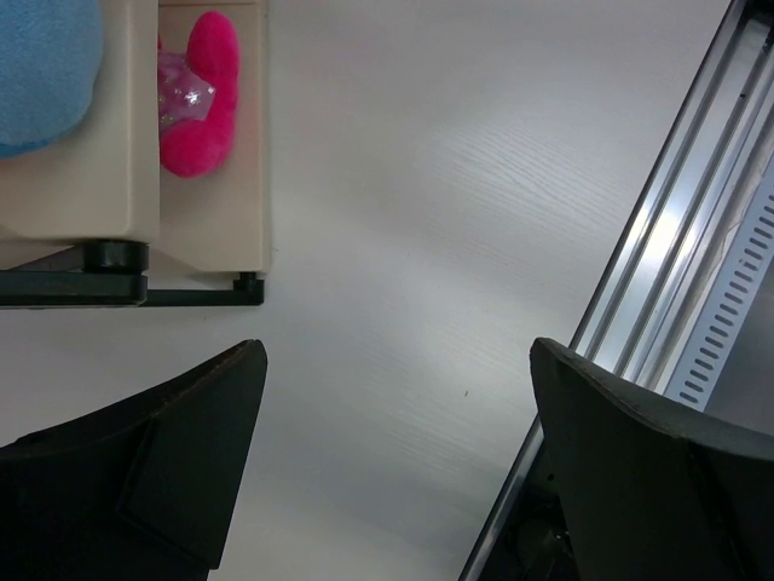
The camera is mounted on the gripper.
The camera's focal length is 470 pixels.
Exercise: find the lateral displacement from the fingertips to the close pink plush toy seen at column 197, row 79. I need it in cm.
Laterally, the close pink plush toy seen at column 197, row 79 lies away from the gripper tips by 14.4 cm left.
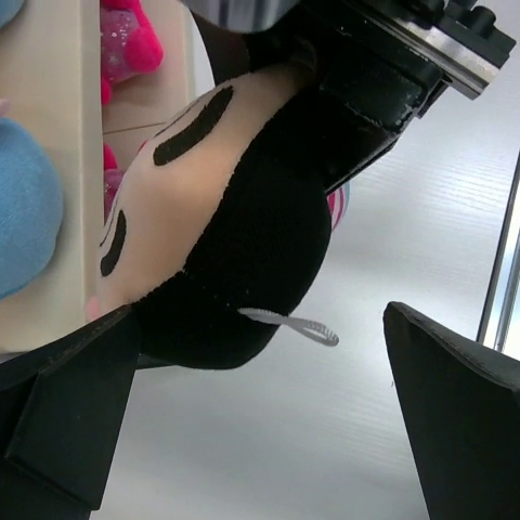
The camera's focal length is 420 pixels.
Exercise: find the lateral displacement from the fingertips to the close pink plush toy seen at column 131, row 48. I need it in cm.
Laterally, the close pink plush toy seen at column 131, row 48 lies away from the gripper tips by 13.1 cm left.
